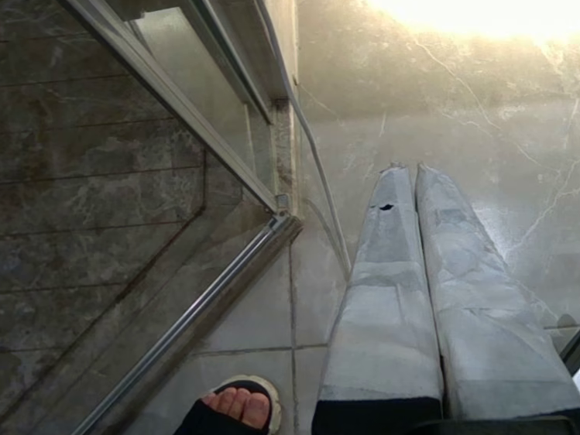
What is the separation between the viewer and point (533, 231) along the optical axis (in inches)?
21.57

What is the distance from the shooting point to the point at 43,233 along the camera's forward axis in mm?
608

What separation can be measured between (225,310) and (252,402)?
106 millimetres

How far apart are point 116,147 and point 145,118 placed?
0.162 feet

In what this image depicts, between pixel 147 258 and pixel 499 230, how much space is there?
1.315 feet

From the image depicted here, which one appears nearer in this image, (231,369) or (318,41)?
(231,369)

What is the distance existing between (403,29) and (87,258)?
474mm

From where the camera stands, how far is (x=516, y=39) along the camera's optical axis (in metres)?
0.606

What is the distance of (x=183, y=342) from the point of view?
0.555 m

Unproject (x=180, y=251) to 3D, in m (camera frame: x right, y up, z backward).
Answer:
(-0.123, -0.038, -0.583)

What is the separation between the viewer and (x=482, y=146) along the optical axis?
58.3 centimetres

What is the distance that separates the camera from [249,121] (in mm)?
532

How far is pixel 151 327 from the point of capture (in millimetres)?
560

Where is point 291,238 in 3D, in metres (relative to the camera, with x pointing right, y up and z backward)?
(0.000, -0.023, -0.587)

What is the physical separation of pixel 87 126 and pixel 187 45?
1.015 ft

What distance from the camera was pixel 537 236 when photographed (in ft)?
1.791

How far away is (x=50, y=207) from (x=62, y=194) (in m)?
0.019

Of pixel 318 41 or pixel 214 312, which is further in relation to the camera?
pixel 318 41

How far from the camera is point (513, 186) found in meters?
0.565

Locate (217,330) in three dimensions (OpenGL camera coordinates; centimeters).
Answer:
(-8.1, -12.4, -57.2)
